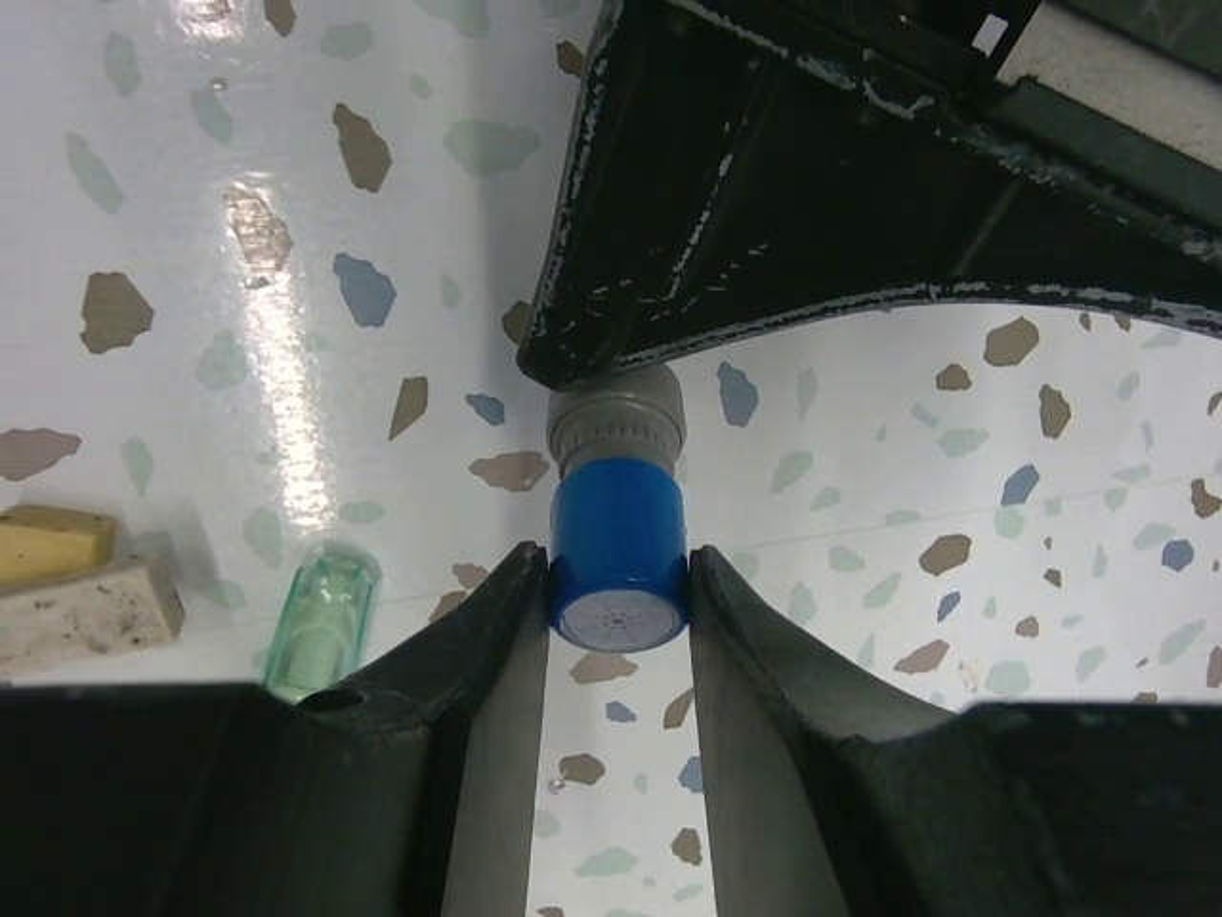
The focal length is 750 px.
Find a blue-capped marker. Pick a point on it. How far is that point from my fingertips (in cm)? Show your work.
Where the fingertips would meet: at (618, 560), depth ≈ 14.9 cm
Blue-capped marker: at (617, 430), depth ≈ 15.9 cm
Ahead = object depth - fingertip depth = 15.9 - 14.9 = 1.0 cm
Right of the fingertips ≈ 0.0 cm
Down from the fingertips ≈ -2.6 cm
Total distance = sqrt(ahead^2 + right^2 + down^2) = sqrt(1.0^2 + 0.0^2 + (-2.6)^2) = 2.8 cm
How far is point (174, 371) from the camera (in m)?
0.181
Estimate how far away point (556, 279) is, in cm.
14.0
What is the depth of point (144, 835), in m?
0.030
